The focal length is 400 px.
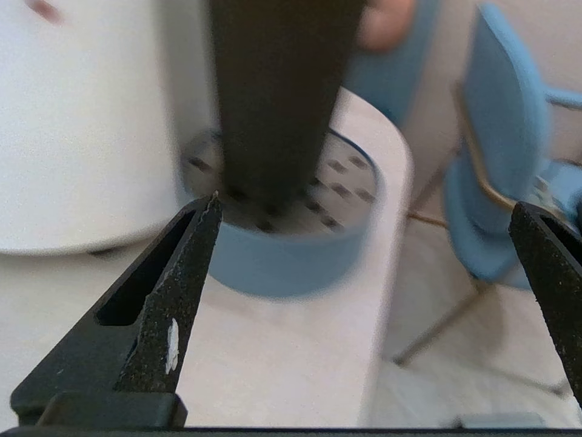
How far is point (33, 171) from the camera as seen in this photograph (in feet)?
0.624

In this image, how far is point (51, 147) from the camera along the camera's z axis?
184 millimetres

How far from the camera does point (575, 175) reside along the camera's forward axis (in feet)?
3.484

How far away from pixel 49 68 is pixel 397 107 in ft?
3.525

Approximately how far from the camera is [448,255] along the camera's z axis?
128.7 cm

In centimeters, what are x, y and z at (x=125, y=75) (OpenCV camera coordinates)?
(-7.0, -6.1, 17.7)

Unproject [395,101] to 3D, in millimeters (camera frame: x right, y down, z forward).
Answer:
(302, -337, 1115)

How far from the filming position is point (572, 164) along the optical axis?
3.722 feet

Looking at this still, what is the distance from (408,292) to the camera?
1.154 meters

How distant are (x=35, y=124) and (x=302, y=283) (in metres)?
0.142

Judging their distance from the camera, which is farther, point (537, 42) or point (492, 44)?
point (537, 42)

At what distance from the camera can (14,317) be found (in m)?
0.212

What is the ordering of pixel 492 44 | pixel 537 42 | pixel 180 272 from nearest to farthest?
pixel 180 272, pixel 492 44, pixel 537 42

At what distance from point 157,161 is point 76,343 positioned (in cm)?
14.8

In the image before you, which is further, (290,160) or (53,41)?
(290,160)

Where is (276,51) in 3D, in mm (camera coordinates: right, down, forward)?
(-6, -66, 160)

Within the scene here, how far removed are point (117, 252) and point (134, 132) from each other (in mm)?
88

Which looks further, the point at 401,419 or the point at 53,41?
the point at 401,419

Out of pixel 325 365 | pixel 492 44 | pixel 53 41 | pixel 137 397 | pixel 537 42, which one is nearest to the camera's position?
pixel 137 397

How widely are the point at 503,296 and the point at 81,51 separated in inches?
50.99

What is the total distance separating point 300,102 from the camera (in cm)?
17.6

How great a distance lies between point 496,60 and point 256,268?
69.5 cm

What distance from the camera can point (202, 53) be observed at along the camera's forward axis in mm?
208
